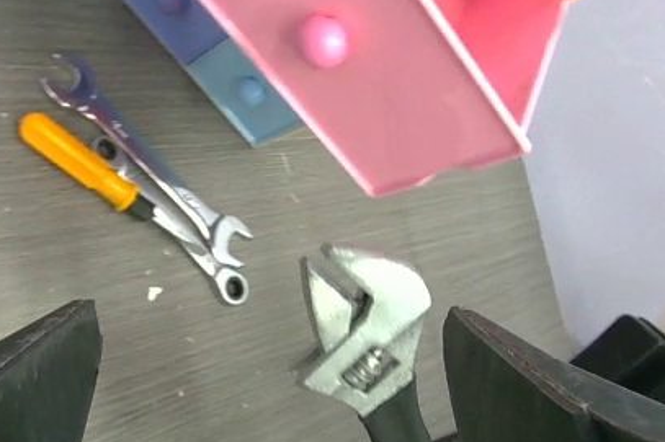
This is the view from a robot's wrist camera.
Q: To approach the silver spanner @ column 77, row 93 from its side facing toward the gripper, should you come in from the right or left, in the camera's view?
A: Right
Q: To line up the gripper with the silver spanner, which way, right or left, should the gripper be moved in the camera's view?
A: Left
